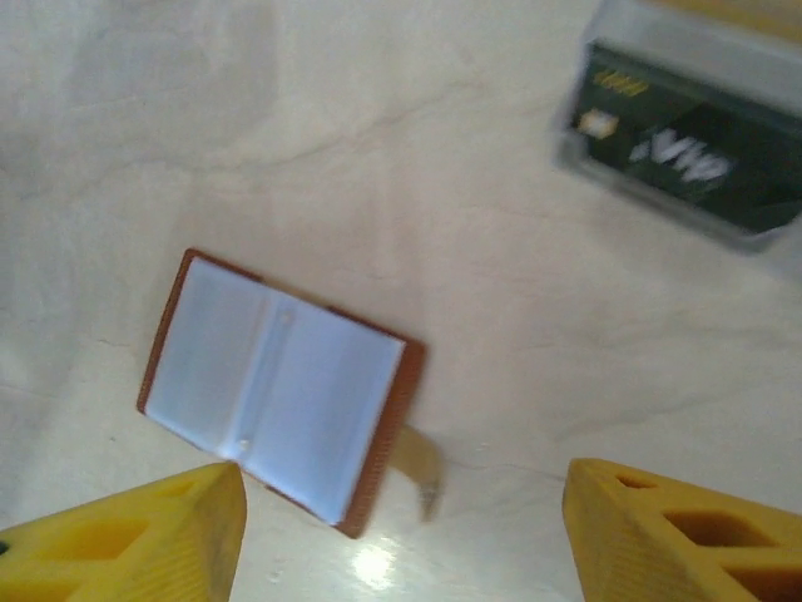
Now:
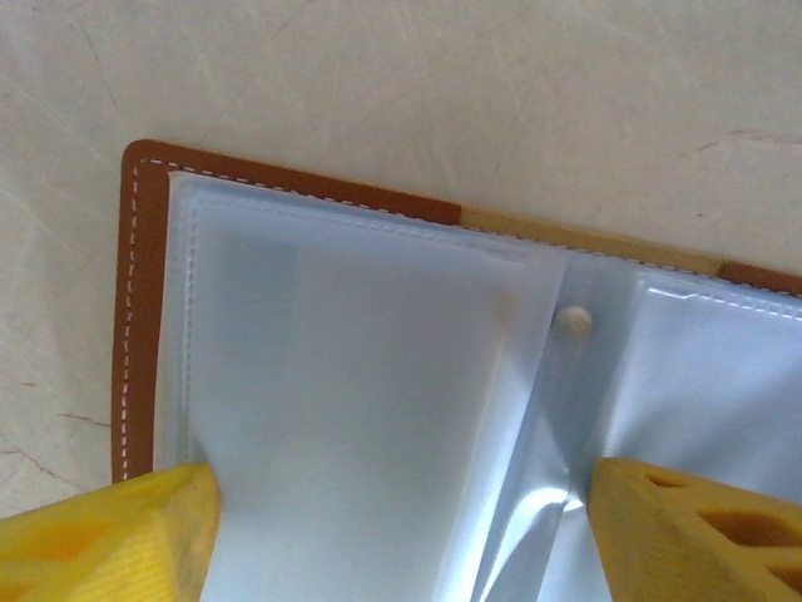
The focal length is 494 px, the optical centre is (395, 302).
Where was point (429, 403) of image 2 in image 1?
[241, 339]
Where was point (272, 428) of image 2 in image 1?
[198, 341]
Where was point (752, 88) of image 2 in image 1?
[341, 256]
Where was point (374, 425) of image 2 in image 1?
[225, 344]
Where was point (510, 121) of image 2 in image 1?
[281, 257]
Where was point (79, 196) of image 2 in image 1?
[172, 263]
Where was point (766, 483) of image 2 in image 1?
[340, 390]
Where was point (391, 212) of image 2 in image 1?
[247, 279]
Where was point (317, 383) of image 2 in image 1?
[214, 327]
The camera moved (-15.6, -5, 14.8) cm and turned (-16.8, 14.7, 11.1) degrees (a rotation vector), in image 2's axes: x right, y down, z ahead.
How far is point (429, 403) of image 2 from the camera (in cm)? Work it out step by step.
In image 1: (241, 339)
Lens distortion: small
With the camera's turn undone = (241, 339) rotated by (16.8, -14.7, -11.1) degrees = (80, 235)
Parallax in x = 80 - 429 = -349 px
Pixels from centre = 80 - 395 = -315 px
Depth = (focal length * move right - pixels from centre * move ahead) / parallax = (494 * (-15.6) - (-315) * 14.8) / (-349) = (-7706.4 - (-4662)) / (-349) = -3044.4 / (-349) = 8.7 cm
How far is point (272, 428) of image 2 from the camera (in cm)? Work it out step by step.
In image 1: (198, 341)
Lens distortion: small
With the camera's turn undone = (198, 341) rotated by (16.8, -14.7, -11.1) degrees = (26, 247)
Parallax in x = 26 - 272 = -246 px
Pixels from centre = 26 - 395 = -369 px
Depth = (focal length * move right - pixels from centre * move ahead) / parallax = (494 * (-15.6) - (-369) * 14.8) / (-246) = (-7706.4 - (-5461.2)) / (-246) = -2245.2 / (-246) = 9.1 cm
